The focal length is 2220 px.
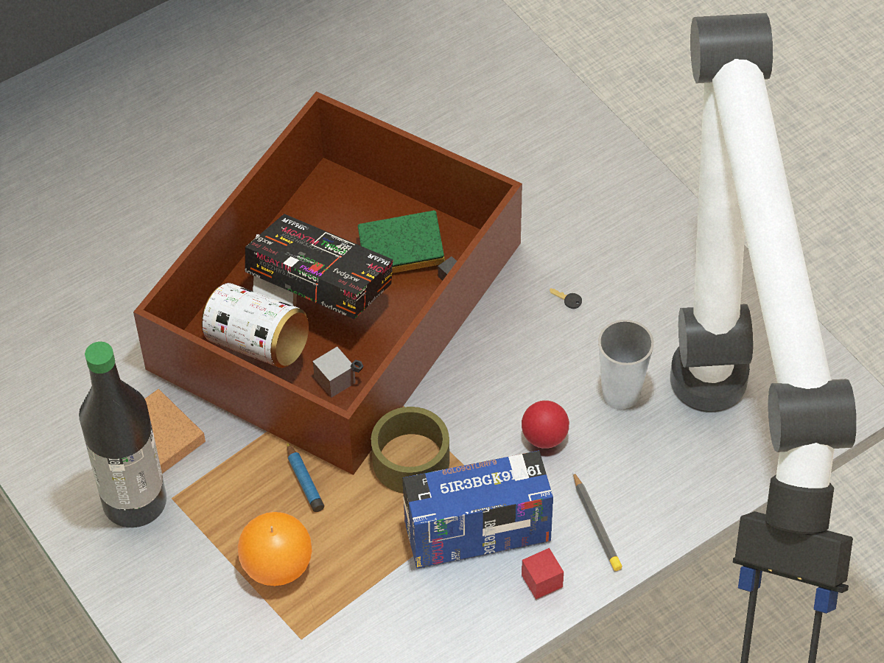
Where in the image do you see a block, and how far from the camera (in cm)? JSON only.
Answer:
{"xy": [334, 372], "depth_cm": 266.2}

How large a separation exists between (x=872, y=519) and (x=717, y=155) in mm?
1171

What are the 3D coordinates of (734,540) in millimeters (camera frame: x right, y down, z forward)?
(450, 322, 3421)

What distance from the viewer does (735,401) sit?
266.6 centimetres

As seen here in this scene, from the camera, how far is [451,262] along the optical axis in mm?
2772

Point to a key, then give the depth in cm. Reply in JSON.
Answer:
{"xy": [568, 298], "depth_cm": 276.5}

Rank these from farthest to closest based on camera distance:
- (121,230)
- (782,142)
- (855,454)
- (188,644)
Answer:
(782,142), (121,230), (855,454), (188,644)

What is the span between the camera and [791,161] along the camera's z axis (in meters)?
3.858

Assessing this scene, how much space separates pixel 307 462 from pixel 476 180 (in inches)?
16.37

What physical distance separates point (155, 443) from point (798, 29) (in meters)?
1.930

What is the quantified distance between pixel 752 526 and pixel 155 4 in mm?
1226

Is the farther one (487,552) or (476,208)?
(476,208)

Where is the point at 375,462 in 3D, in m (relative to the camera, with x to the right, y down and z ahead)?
(-0.078, 0.153, 2.598)

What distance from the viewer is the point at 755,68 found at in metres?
2.354

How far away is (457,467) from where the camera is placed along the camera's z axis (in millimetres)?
2512

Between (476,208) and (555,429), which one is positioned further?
(476,208)

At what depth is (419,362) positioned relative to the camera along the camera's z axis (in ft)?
8.740

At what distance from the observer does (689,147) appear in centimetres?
387.9

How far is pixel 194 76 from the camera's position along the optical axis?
9.819ft
